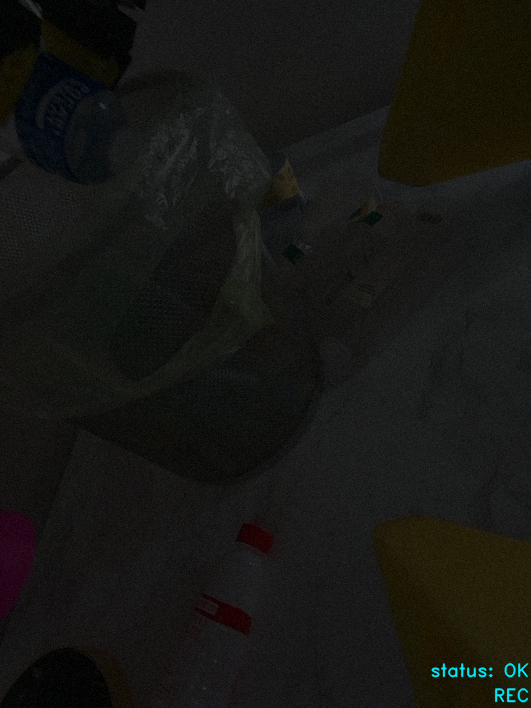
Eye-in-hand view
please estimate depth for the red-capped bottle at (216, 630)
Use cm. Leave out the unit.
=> 31.1
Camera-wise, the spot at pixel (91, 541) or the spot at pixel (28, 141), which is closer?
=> spot at pixel (28, 141)
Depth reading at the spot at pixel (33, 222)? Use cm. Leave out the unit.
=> 39.7
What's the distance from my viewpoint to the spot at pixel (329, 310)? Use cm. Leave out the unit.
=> 43.1
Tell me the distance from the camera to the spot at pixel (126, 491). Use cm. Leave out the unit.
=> 48.5
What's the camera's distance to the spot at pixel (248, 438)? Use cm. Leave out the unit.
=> 37.5
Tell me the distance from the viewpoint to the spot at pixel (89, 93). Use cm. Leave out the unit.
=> 26.2
